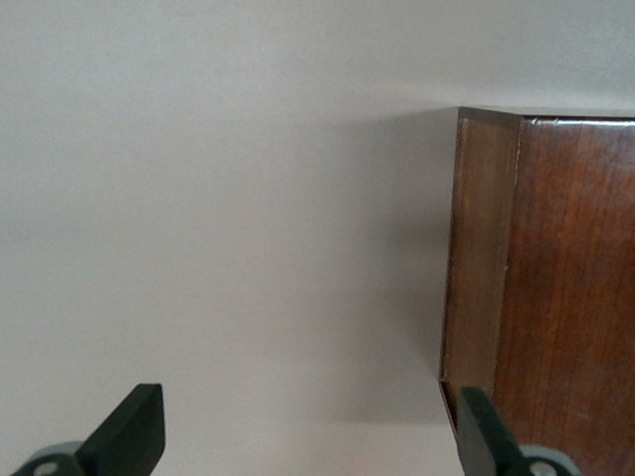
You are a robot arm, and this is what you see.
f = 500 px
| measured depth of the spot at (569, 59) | 0.526 meters |
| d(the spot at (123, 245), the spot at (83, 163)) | 0.108 meters |
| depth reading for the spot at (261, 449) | 0.695 meters |
